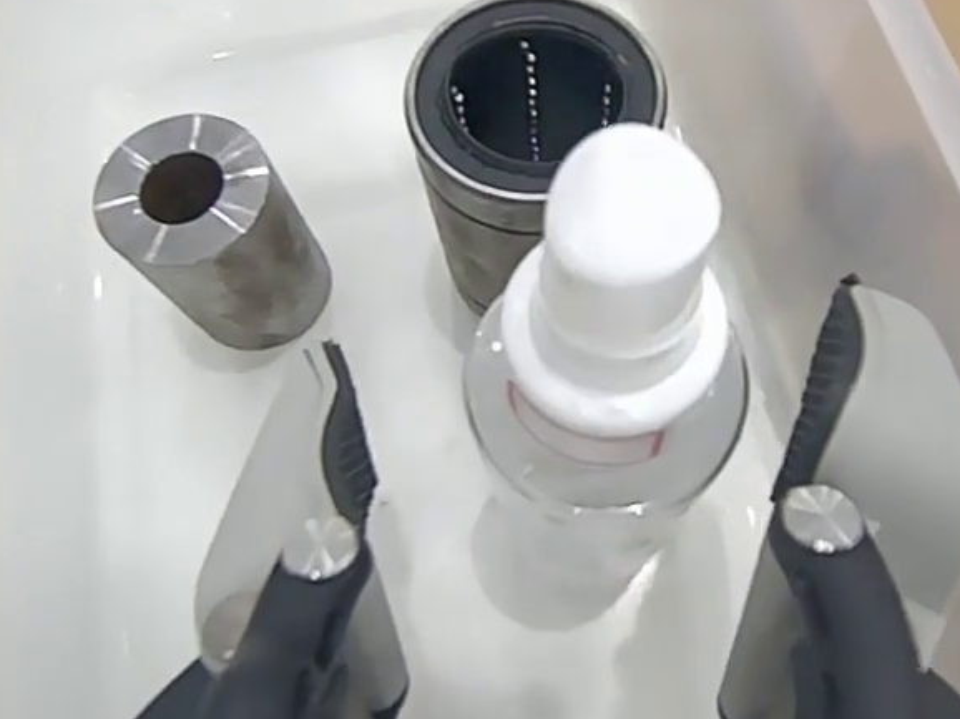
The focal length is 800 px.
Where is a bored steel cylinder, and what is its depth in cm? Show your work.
Position in the image: (213, 236)
Edge pixels: (126, 140), (318, 317)
Size in pixels = √((318 - 126)² + (317 - 140)²) = 261 px
Actual size ≈ 5.9 cm
Distance from the camera = focal length · actual size / size in pixels = 800 · 5.9 / 261 = 18.1 cm
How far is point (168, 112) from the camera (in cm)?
23.7
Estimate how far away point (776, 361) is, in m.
0.206
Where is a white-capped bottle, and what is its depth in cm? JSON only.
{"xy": [612, 397], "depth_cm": 9.0}
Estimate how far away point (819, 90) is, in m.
0.157
